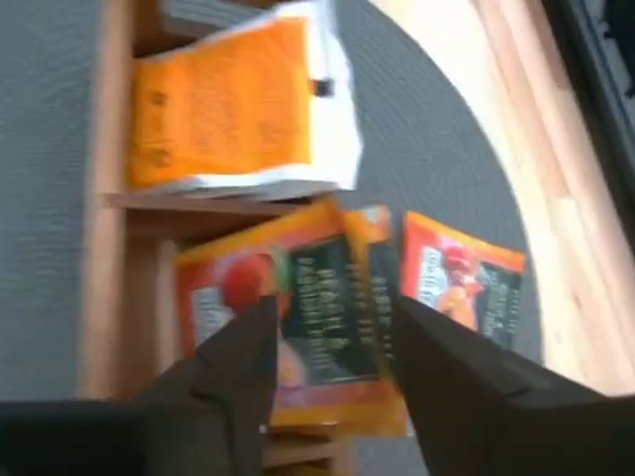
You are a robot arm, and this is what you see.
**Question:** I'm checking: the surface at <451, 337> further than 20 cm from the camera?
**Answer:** no

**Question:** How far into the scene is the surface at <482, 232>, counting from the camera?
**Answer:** 24.1 cm

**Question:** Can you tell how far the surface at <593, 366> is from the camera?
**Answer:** 25.3 cm

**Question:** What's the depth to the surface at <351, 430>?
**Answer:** 12.3 cm

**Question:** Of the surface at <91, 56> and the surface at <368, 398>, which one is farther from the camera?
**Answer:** the surface at <91, 56>

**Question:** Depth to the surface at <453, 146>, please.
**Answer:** 24.9 cm

